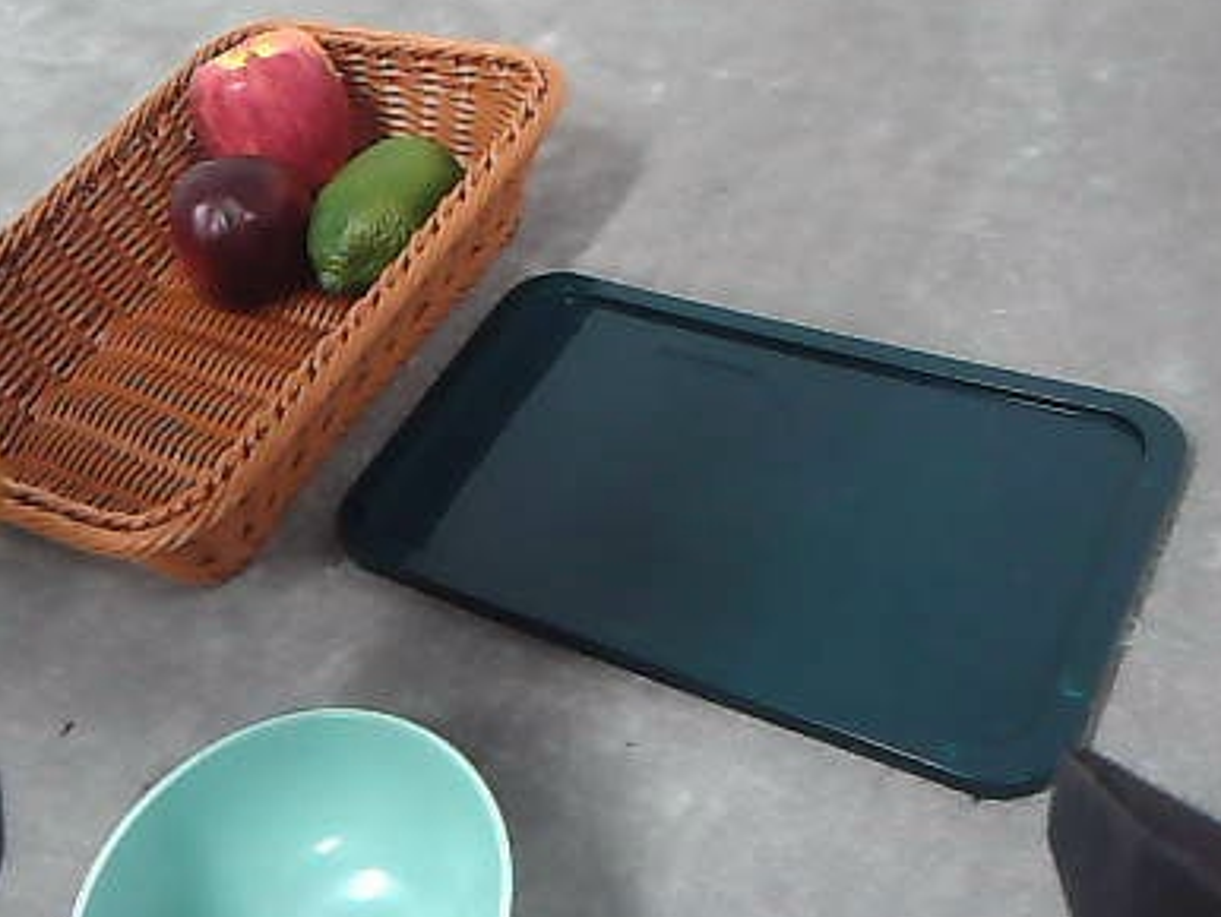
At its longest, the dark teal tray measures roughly 26 centimetres.
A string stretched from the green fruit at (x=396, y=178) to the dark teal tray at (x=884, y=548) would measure 25 centimetres.
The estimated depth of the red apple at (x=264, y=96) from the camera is 61 centimetres.
